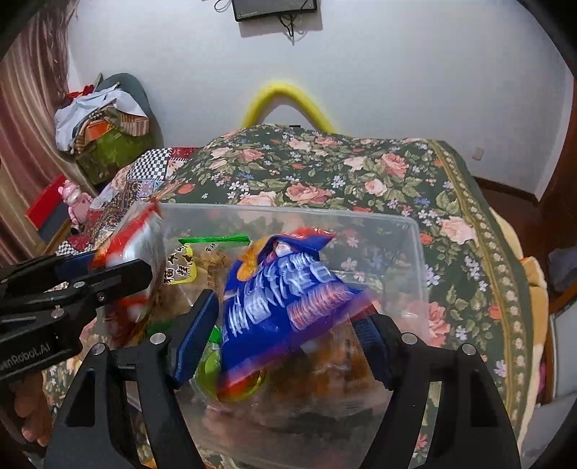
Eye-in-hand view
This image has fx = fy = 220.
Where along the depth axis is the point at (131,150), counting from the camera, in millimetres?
around 1100 mm
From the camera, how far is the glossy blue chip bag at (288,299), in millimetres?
around 92 mm
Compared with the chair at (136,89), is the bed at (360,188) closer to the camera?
yes
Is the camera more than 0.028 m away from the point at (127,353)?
yes
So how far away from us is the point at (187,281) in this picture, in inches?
around 6.0 in
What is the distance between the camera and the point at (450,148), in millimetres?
around 323 mm
